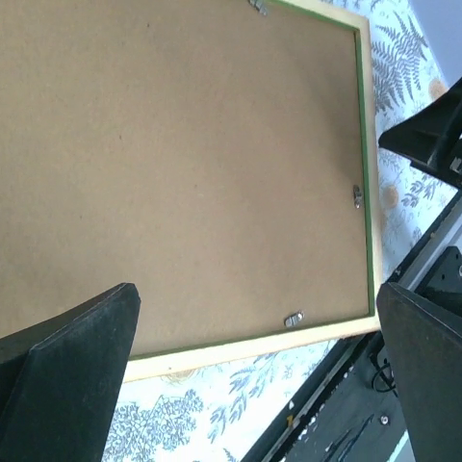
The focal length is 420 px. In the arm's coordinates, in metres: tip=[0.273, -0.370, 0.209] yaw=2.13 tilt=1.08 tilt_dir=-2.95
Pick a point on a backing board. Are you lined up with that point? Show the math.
Backing board: pixel (117, 141)
Where the gripper would land if lowered vertically: (118, 280)
Error right in the image: about -0.007 m
Error up in the image: about 0.102 m
Image right, in the arm's axes = (cos(yaw), sin(yaw)) = (cos(2.13), sin(2.13)) = (-0.531, 0.848)
Image up, in the arm's axes = (-sin(yaw), cos(yaw)) = (-0.848, -0.531)
Move = error right * image right + error up * image up = -0.007 * (-0.531, 0.848) + 0.102 * (-0.848, -0.531) = (-0.083, -0.060) m
New position = tip + move = (0.273, -0.370) + (-0.083, -0.060) = (0.190, -0.430) m
Length of the move = sqrt((-0.083)^2 + (-0.060)^2) = 0.102 m
Lined up (within 0.02 m)? 0.102 >= 0.02, so no
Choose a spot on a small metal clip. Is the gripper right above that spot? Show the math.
Small metal clip: pixel (295, 317)
Where the gripper would land if lowered vertically: (118, 280)
Error right in the image: about 0.163 m
Error up in the image: about -0.034 m
Image right, in the arm's axes = (cos(yaw), sin(yaw)) = (cos(2.13), sin(2.13)) = (-0.531, 0.848)
Image up, in the arm's axes = (-sin(yaw), cos(yaw)) = (-0.848, -0.531)
Move = error right * image right + error up * image up = 0.163 * (-0.531, 0.848) + (-0.034) * (-0.848, -0.531) = (-0.058, 0.156) m
New position = tip + move = (0.273, -0.370) + (-0.058, 0.156) = (0.215, -0.214) m
Length of the move = sqrt((-0.058)^2 + 0.156^2) = 0.166 m
Lined up (within 0.02 m)? 0.166 >= 0.02, so no
